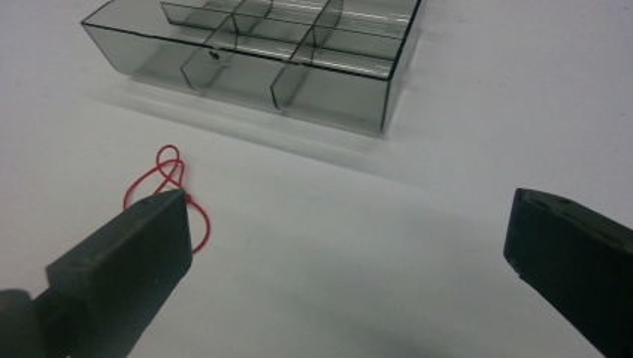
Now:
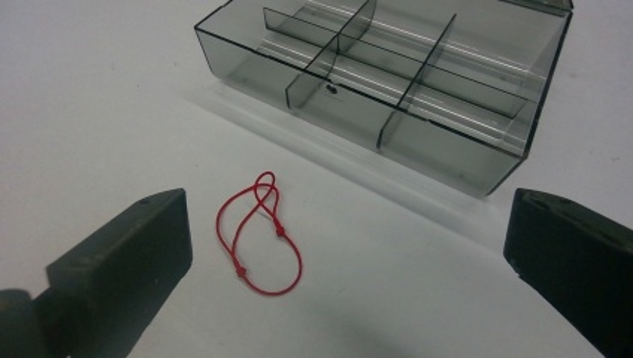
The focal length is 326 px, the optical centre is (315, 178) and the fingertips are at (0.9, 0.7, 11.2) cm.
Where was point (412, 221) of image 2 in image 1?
[317, 168]
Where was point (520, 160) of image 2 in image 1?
[388, 82]
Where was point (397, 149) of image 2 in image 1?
[300, 108]
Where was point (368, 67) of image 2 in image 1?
[271, 42]
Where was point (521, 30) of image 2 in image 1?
out of view
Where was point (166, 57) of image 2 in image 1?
[74, 65]
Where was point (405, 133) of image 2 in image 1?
[306, 93]
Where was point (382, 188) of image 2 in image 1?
[288, 145]
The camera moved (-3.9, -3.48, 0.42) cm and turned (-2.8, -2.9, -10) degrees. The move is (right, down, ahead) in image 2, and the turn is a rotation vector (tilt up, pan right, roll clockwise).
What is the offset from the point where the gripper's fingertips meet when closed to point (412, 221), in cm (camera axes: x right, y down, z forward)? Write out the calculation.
In image 1: (317, 168)
Lens distortion: small
With the camera's turn undone = (317, 168) rotated by (2.8, 2.9, 10) degrees = (337, 154)
Parallax in x = 337 - 412 = -75 px
Pixels from centre = 337 - 315 = 22 px
Depth = (focal length × move right - pixels from centre × move ahead) / parallax = (326 × (-3.9) - 22 × 0.42) / (-75) = (-1271.4 - 9.24) / (-75) = -1280.64 / (-75) = 17.1 cm
Right of the camera = (x - centre x) × depth / focal length = (412 - 315) × 17.1 / 326 = 5.1 cm
Down from the camera = (y - centre y) × depth / focal length = (221 - 178) × 17.1 / 326 = 2.3 cm
Offset = (right, down, depth) - fingertips = (5.1, 2.3, 17.1) - (0.9, 0.7, 11.2) = (4.2, 1.6, 5.9) cm
Is that point where the fingertips would close? no
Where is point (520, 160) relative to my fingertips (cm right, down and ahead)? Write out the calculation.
In image 1: (388, 82)
Lens distortion: small
With the camera's turn undone = (388, 82) rotated by (2.8, 2.9, 10) degrees = (424, 79)
Parallax in x = 424 - 520 = -96 px
Pixels from centre = 424 - 315 = 109 px
Depth = (focal length × move right - pixels from centre × move ahead) / parallax = (326 × (-3.9) - 109 × 0.42) / (-96) = (-1271.4 - 45.78) / (-96) = -1317.18 / (-96) = 13.7 cm
Right of the camera = (x - centre x) × depth / focal length = (520 - 315) × 13.7 / 326 = 8.6 cm
Down from the camera = (y - centre y) × depth / focal length = (160 - 178) × 13.7 / 326 = -0.8 cm
Offset = (right, down, depth) - fingertips = (8.6, -0.8, 13.7) - (0.9, 0.7, 11.2) = (7.7, -1.5, 2.5) cm
Is that point where the fingertips would close? no
